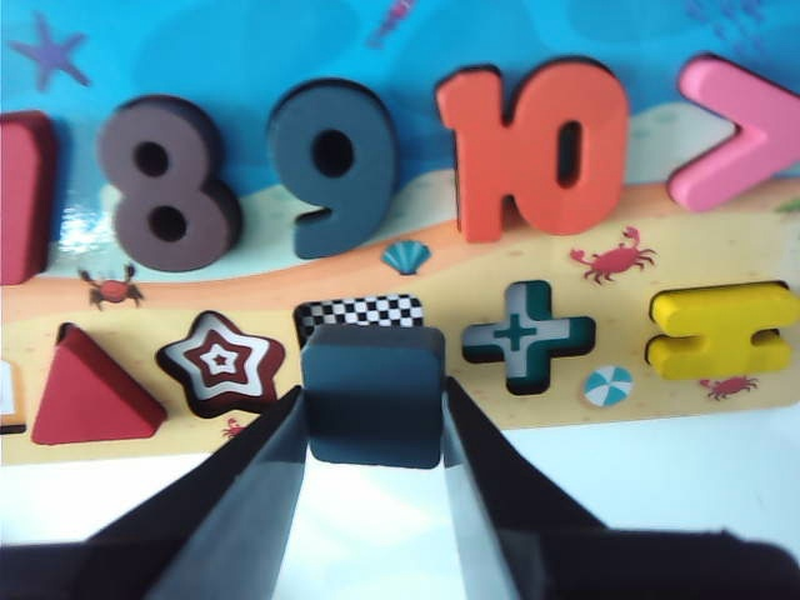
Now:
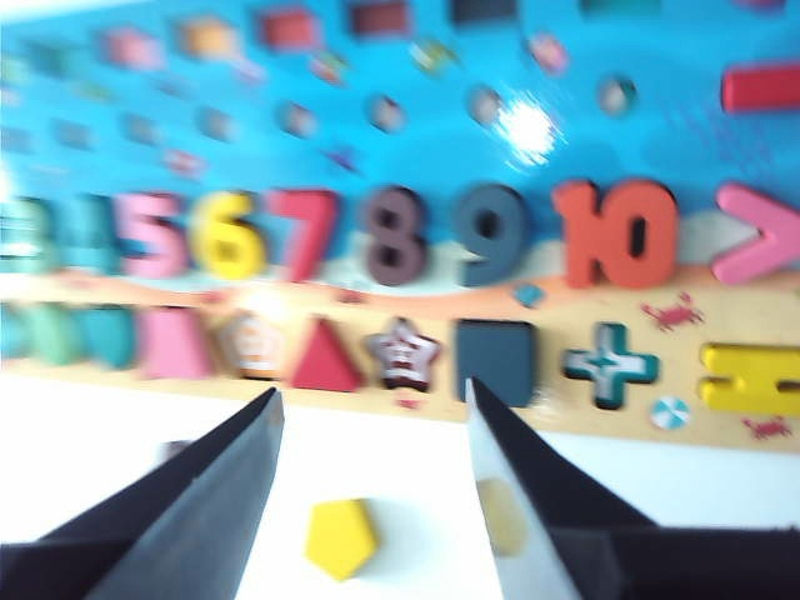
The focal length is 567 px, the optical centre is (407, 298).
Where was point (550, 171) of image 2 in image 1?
[429, 56]
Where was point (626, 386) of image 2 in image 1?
[551, 361]
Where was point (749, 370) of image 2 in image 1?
[717, 324]
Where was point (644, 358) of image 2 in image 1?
[573, 321]
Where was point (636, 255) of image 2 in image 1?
[568, 183]
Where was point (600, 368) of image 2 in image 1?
[513, 340]
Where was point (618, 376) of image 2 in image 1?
[537, 349]
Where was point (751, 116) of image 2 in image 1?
out of view
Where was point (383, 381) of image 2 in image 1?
[200, 407]
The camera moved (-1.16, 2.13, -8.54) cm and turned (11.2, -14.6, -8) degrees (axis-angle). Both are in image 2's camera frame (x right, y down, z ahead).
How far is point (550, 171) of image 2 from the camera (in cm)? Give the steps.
In image 1: (429, 56)
Lens distortion: small
Corrected for the turn = (429, 56) rotated by (-11.2, 14.6, 8) degrees = (599, 185)
Parallax in x = 599 − 550 = 49 px
Pixels from centre = 599 − 407 = 192 px
Depth = (focal length × move right − pixels from centre × move ahead) ÷ parallax = (567 × (-1.16) − 192 × (-8.54)) ÷ 49 = (-657.72 − (-1639.68)) ÷ 49 = 981.96 ÷ 49 = 20.0 cm
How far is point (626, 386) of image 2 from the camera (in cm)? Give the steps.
In image 1: (551, 361)
Lens distortion: small
Corrected for the turn = (551, 361) rotated by (-11.2, 14.6, 8) degrees = (710, 525)
Parallax in y = 525 − 386 = 139 px
Pixels from centre = 525 − 298 = 227 px
Depth = (focal length × move down − pixels from centre × move ahead) ÷ parallax = (567 × 2.13 − 227 × (-8.54)) ÷ 139 = (1207.71 − (-1938.58)) ÷ 139 = 3146.29 ÷ 139 = 22.6 cm
